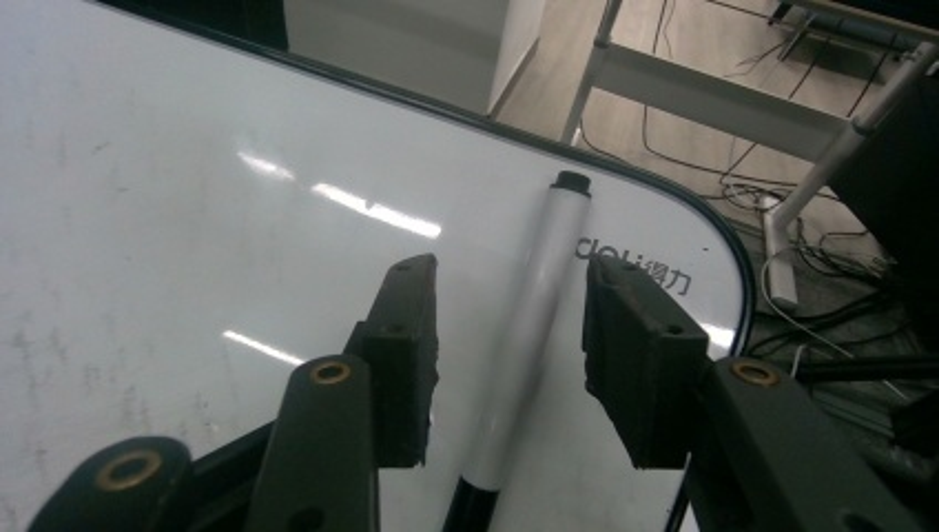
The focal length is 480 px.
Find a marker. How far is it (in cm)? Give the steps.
Location: (517, 366)
Opposite edges: (500, 348), (542, 362)
Span in the image = √((542 - 500)² + (362 - 348)²) = 44 px
Actual span ≈ 1.1 cm
Depth = focal length · actual span / span in the image = 480 · 1.1 / 44 = 12.0 cm
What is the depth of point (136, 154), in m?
0.133
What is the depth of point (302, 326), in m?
0.126
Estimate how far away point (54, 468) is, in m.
0.130
